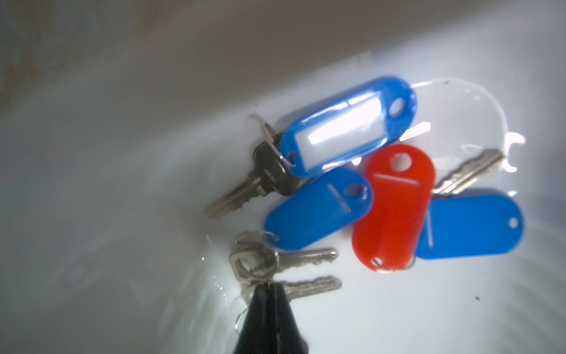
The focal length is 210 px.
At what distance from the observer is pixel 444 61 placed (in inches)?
2.69

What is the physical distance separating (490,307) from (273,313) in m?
0.115

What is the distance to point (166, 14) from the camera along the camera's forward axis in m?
0.066

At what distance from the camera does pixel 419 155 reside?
0.257ft

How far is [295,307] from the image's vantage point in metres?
0.117

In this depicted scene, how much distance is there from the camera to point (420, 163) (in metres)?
0.079

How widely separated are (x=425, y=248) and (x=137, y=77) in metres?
0.132

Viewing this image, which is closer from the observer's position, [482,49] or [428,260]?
[482,49]

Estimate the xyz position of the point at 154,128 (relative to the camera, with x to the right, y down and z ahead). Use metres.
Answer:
(-0.051, -0.018, 0.080)

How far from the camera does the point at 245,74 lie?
7.2 cm

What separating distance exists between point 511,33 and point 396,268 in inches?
3.29

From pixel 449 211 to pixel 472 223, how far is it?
0.011 meters

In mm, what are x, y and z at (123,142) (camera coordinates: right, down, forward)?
(-66, -13, 83)

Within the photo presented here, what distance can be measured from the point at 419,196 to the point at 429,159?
1.4 centimetres

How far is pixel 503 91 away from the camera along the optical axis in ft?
0.234

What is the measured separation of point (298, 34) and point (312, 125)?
2.8cm

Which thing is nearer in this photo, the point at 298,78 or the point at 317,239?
the point at 298,78

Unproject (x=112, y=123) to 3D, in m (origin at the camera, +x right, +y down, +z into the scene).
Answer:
(-0.069, -0.020, 0.080)

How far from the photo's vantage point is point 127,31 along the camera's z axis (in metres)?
0.068

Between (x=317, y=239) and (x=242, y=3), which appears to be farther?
(x=317, y=239)

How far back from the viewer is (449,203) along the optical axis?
0.283ft
